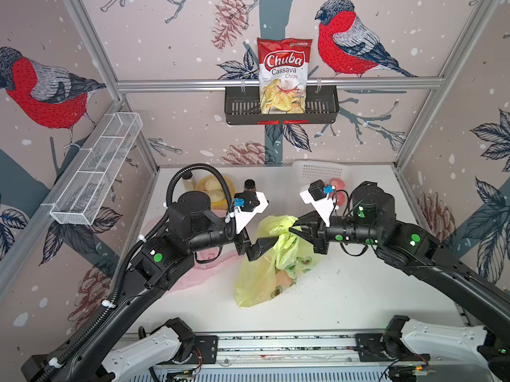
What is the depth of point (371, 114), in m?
1.104
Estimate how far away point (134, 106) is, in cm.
103.2
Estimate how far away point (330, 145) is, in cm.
122.1
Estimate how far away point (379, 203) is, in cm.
45.0
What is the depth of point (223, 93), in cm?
90.8
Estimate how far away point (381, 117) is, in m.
1.116
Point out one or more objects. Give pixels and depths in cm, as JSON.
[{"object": "white wire mesh basket", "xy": [96, 167], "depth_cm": 80.1}, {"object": "horizontal aluminium rail", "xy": [376, 82], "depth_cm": 96.4}, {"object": "Chuba cassava chips bag", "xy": [283, 87], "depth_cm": 87.1}, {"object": "black wire shelf basket", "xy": [242, 105], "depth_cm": 95.8}]
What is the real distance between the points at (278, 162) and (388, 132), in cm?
52.2
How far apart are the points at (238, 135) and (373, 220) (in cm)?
82.1
